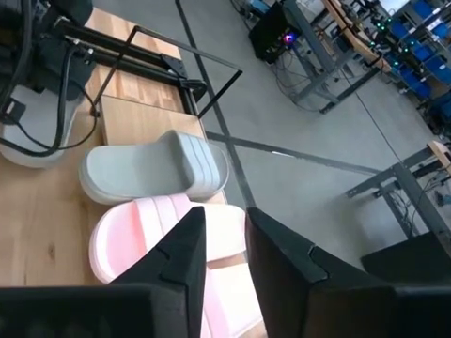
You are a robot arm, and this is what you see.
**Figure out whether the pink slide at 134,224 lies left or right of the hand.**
left

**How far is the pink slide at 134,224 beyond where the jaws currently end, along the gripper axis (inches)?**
8.5 inches

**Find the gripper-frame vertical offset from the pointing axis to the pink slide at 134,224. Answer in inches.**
down: 5.3 inches

